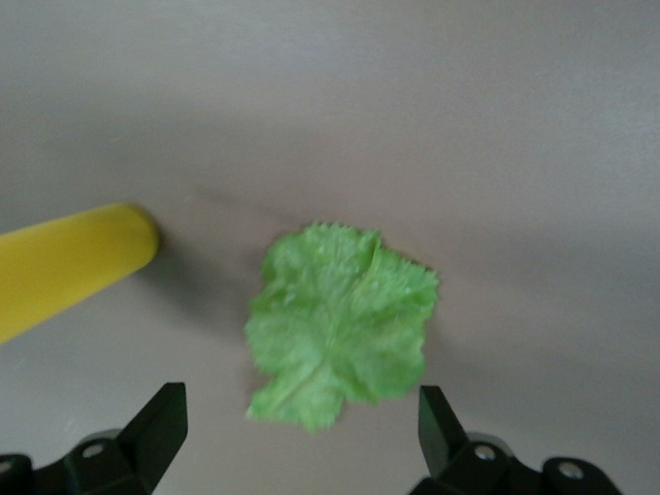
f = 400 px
Q1. If the yellow squeeze bottle at (56,262) tows the crinkled green lettuce leaf behind it, which way is the pair heading in the image, right or left?
A1. Left

Q2. Does nudging the crinkled green lettuce leaf toward the left edge of the picture mean closing in on the yellow squeeze bottle at (56,262) sideways?
A2. Yes

